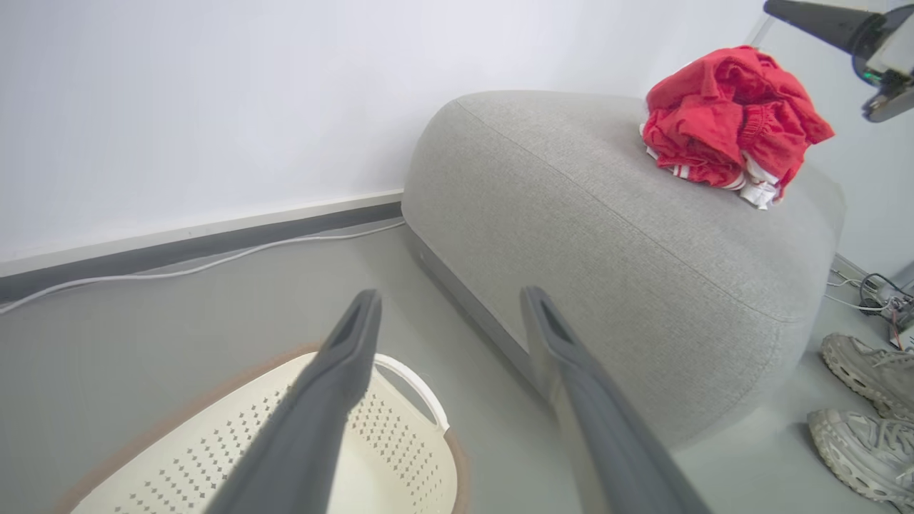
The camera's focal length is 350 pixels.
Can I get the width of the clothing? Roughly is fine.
~0.19 meters
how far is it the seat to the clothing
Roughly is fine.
~0.19 meters
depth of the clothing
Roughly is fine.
~0.38 meters
